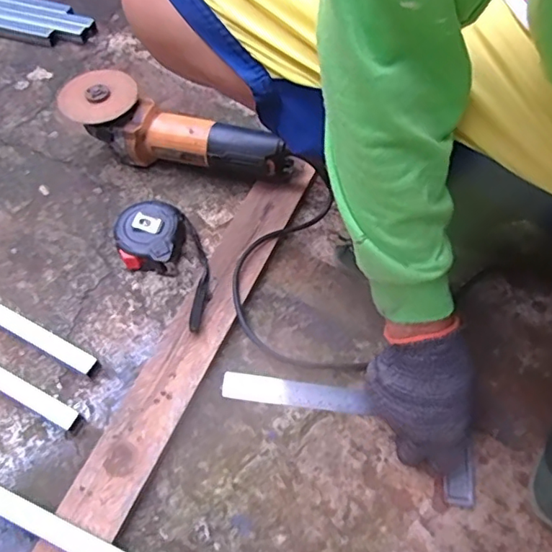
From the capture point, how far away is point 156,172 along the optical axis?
72.2cm

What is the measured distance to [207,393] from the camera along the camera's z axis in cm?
56.2

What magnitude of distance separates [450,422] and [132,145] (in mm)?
487

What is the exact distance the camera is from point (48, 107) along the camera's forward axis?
782 mm

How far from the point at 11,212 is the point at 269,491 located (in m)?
0.466

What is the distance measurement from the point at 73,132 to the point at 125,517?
1.704 feet

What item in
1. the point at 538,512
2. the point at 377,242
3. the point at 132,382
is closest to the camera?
the point at 377,242

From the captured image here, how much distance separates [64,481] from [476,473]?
0.394 meters

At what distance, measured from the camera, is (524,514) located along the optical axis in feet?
1.665

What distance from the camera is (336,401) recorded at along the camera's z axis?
564 millimetres

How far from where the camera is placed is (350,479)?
20.59 inches

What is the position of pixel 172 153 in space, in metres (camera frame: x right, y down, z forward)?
(-0.130, -0.154, 0.685)

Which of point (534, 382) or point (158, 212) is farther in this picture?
point (158, 212)

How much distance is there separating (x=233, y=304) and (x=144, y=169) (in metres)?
0.244

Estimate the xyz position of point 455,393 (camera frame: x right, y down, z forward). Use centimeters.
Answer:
(15.1, 9.8, 45.7)

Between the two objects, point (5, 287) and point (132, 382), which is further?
point (5, 287)

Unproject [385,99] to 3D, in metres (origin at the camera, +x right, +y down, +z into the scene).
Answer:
(0.066, -0.108, 0.331)

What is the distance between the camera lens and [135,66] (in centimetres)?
82.6

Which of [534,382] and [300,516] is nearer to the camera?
[300,516]

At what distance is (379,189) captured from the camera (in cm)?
37.5

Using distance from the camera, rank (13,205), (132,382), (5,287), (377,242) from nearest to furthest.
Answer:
(377,242), (132,382), (5,287), (13,205)

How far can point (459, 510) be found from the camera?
1.667ft

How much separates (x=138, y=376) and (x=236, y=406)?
0.105 metres
